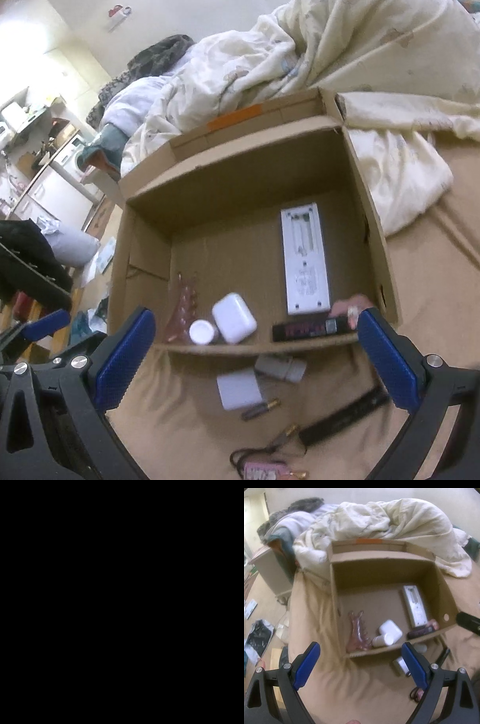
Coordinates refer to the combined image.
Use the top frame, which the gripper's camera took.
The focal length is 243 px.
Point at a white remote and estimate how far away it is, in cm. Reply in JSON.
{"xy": [305, 260], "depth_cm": 25.0}
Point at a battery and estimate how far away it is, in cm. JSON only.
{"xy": [261, 409], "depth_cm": 20.2}
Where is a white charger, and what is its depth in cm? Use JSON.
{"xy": [239, 389], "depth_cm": 20.6}
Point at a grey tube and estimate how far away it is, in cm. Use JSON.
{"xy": [280, 368], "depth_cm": 20.4}
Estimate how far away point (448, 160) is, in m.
0.245
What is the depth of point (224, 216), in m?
0.336
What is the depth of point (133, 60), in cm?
67.1
